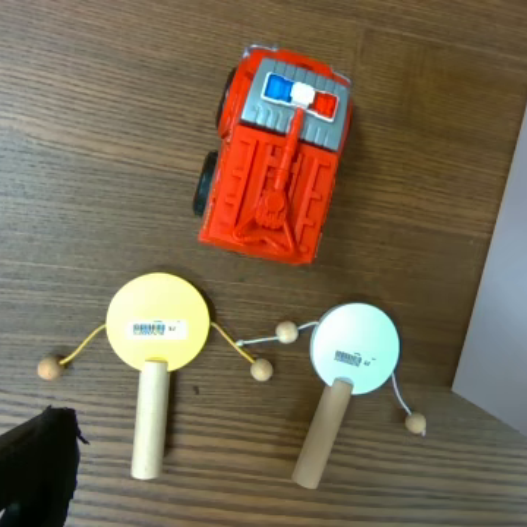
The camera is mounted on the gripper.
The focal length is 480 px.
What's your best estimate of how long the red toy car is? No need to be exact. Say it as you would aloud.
eighty-five millimetres

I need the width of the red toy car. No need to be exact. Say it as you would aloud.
forty-six millimetres

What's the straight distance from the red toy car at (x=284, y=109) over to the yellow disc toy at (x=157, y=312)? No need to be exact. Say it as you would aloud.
one hundred nineteen millimetres

